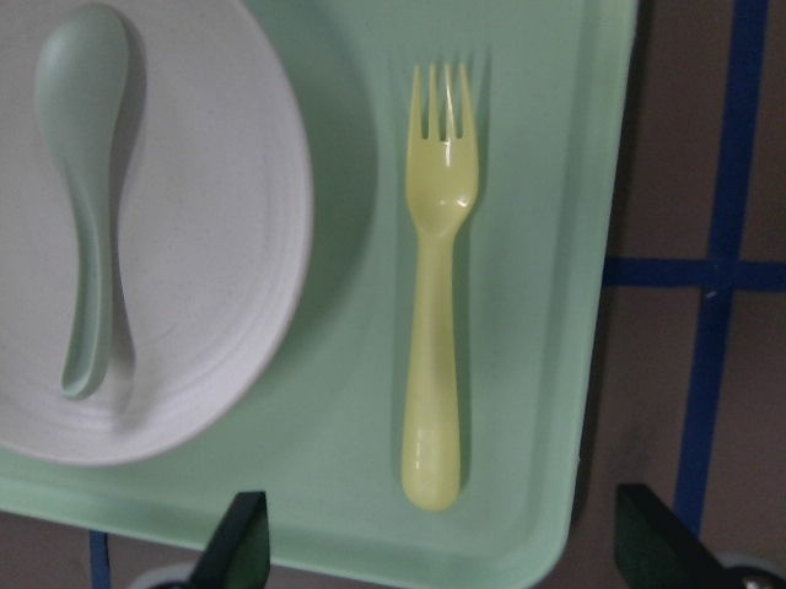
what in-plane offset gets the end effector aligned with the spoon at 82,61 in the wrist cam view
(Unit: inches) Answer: left: 4.9; up: 5.4
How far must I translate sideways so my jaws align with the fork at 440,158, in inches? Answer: right: 0.1
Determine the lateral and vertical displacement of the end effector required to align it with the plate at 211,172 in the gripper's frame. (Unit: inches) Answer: left: 3.2; up: 3.9
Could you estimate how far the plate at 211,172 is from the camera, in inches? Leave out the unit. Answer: 8.4
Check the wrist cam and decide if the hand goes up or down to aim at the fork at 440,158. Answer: up
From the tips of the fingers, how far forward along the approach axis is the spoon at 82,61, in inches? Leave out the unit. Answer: 2.3
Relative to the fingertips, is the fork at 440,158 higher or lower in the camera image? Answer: higher
